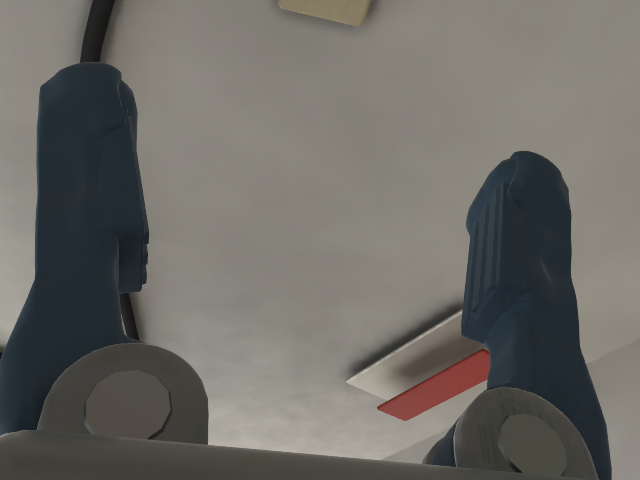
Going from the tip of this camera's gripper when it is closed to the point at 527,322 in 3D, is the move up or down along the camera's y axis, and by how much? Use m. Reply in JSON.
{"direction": "down", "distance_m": 0.032}

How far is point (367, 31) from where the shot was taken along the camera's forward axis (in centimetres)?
30.8

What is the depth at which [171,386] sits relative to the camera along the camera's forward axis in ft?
0.219

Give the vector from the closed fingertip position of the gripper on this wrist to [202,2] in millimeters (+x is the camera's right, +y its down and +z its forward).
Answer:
(-60, -104, 175)

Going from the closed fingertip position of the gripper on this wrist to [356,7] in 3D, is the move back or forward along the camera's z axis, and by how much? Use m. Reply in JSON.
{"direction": "forward", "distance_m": 0.169}

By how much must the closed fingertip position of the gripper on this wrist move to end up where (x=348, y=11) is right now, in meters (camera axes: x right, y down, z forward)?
(0.015, -0.098, 0.171)

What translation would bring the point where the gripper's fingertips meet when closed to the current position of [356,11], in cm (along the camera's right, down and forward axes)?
(1.9, -9.8, 17.1)

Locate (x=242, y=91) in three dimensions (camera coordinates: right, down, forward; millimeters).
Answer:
(-45, -87, 334)

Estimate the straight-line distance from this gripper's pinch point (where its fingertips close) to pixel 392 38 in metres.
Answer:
0.214

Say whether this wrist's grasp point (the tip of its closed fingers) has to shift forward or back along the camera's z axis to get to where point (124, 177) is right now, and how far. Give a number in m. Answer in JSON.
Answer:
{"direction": "back", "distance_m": 0.032}

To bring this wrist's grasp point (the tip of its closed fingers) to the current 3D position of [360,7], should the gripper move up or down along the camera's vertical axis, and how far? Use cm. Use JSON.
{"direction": "up", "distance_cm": 9.9}

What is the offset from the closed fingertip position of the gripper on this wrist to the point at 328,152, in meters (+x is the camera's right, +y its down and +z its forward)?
(0.006, -0.037, 0.245)

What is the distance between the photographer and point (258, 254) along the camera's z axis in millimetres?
435

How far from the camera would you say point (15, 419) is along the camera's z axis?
62 mm

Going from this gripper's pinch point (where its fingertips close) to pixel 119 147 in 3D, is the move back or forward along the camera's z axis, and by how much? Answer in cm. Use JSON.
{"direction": "back", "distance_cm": 2.7}

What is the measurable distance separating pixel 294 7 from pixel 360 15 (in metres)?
0.034

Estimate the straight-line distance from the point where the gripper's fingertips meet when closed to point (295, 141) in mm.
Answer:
243

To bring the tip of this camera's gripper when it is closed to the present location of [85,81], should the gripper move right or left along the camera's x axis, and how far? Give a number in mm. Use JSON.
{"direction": "left", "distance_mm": 39}
